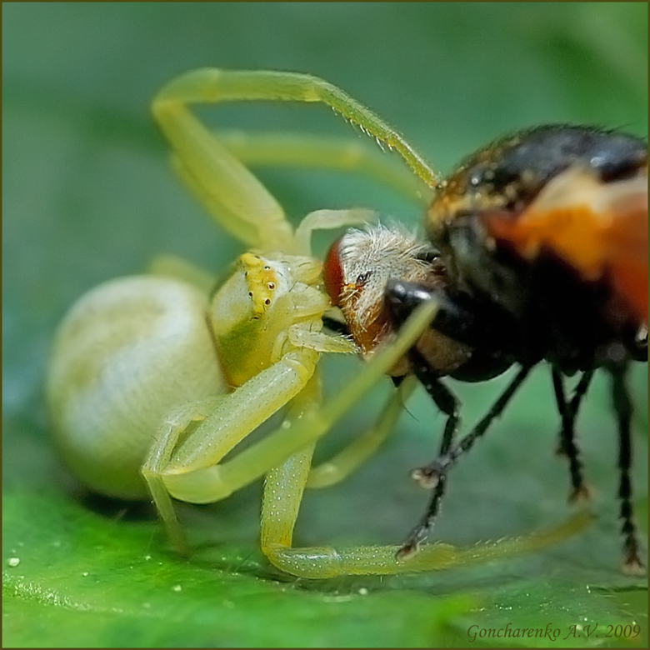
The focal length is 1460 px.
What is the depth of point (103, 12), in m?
0.05
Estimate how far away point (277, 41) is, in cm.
5.2
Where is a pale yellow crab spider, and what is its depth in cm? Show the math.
Position in the image: (238, 343)
Edges: (238, 72), (267, 556)
Size in pixels = √((267 - 238)² + (556 - 72)²) = 485 px
Physical size ≈ 1.2 cm
Distance = focal length × physical size / size in pixels = 1460 × 1.2 / 485 = 3.6 cm
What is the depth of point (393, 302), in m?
0.03
